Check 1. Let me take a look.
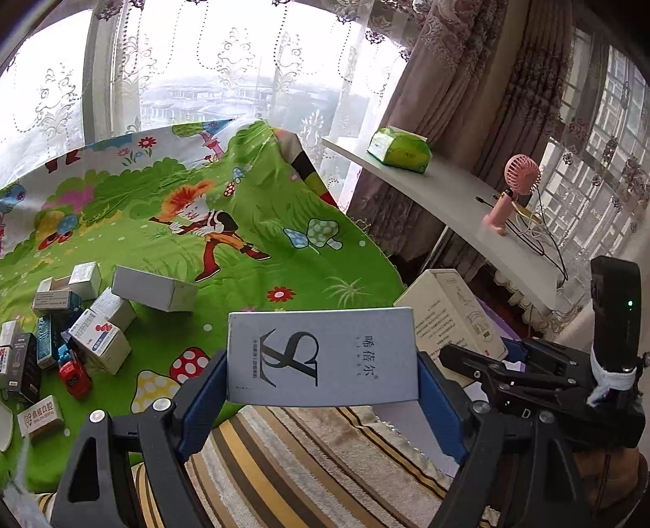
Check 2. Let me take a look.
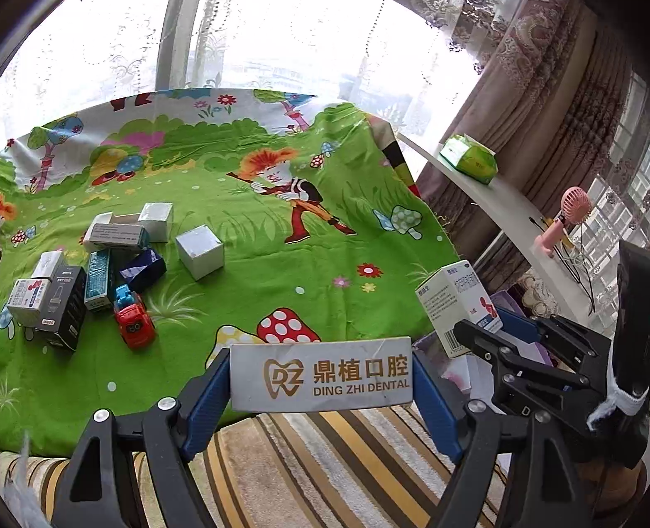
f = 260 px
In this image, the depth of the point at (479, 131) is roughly 729 mm.
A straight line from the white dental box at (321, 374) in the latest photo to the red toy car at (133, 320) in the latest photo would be 183 mm long.
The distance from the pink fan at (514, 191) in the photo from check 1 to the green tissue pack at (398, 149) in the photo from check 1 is 282 mm.
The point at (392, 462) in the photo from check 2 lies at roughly 117 mm from the camera.
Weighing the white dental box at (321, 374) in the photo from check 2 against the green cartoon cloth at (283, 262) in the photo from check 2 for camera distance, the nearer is the white dental box.
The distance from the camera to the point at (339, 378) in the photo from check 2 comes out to 94 mm.
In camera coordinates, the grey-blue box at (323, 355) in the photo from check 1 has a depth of 100 mm.
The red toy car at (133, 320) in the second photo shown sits 174 mm from the camera.
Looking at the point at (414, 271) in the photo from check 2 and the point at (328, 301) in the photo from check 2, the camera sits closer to the point at (328, 301) in the photo from check 2.
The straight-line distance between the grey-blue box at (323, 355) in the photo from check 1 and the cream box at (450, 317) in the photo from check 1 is 120 mm.
